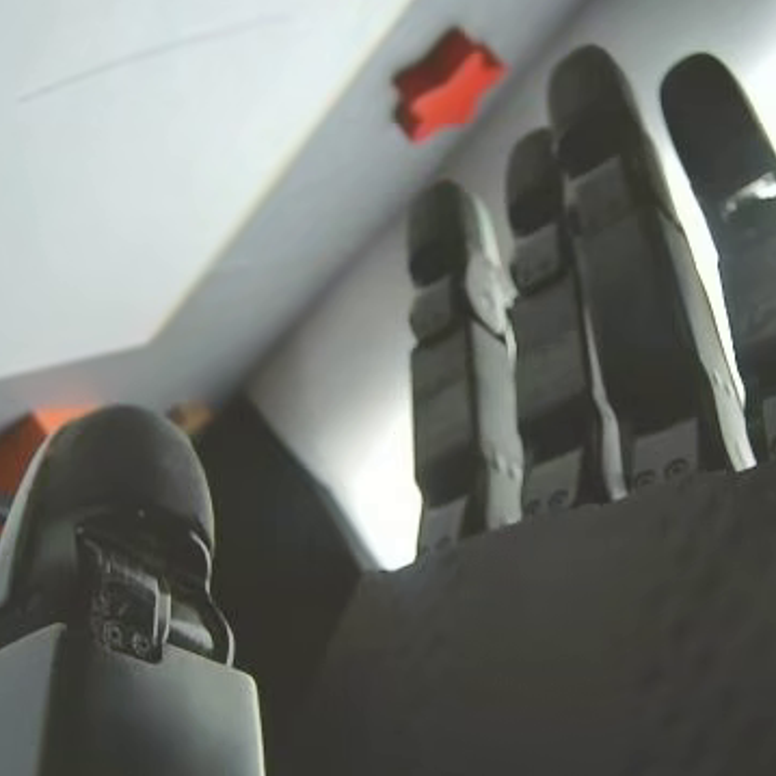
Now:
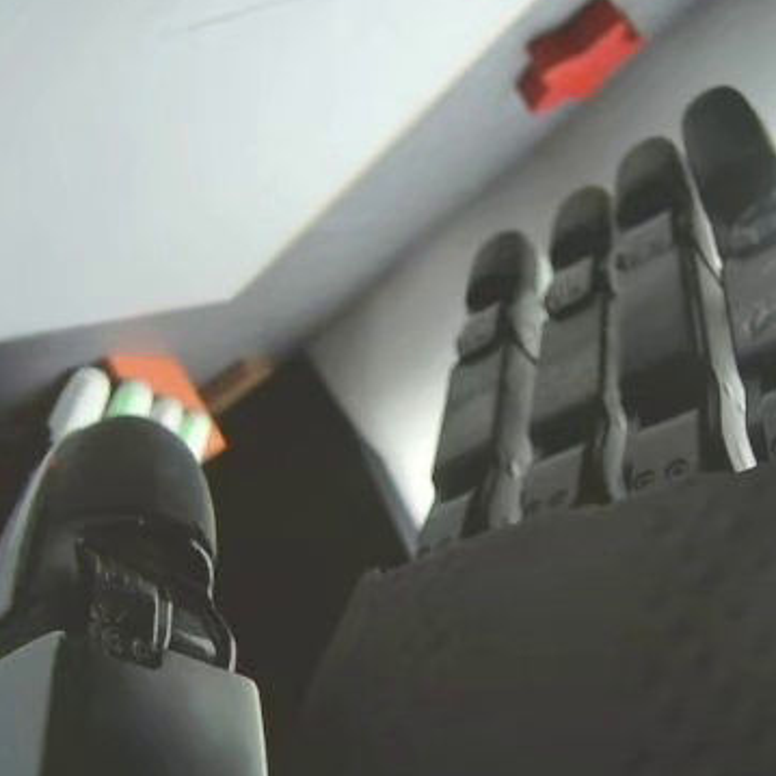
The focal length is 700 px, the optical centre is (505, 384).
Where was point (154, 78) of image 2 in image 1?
[20, 135]
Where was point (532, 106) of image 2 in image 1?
[411, 136]
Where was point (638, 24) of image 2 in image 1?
[500, 54]
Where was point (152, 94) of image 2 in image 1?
[21, 149]
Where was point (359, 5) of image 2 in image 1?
[206, 54]
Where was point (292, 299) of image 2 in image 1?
[216, 342]
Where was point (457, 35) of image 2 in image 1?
[314, 75]
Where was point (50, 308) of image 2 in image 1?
out of view
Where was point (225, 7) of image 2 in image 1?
[75, 66]
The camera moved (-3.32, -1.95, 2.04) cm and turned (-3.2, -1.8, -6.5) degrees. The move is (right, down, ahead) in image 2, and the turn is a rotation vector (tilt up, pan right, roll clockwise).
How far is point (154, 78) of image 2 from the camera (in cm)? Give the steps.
In image 1: (20, 135)
Lens distortion: small
Without the rotation = (20, 135) rotated by (3.2, 1.8, 6.5) degrees = (74, 43)
Parallax in x = 74 - 154 = -80 px
Pixels from centre = 74 - 505 = -431 px
Depth = (focal length · move right - pixels from centre · move ahead) / parallax = (700 · (-3.32) - (-431) · 2.04) / (-80) = (-2324 - (-879.24)) / (-80) = -1444.76 / (-80) = 18.1 cm
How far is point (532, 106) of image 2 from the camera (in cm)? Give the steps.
In image 1: (411, 136)
Lens distortion: small
Without the rotation = (411, 136) rotated by (3.2, 1.8, 6.5) degrees = (463, 84)
Parallax in x = 463 - 532 = -69 px
Pixels from centre = 463 - 505 = -42 px
Depth = (focal length · move right - pixels from centre · move ahead) / parallax = (700 · (-3.32) - (-42) · 2.04) / (-69) = (-2324 - (-85.68)) / (-69) = -2238.32 / (-69) = 32.4 cm
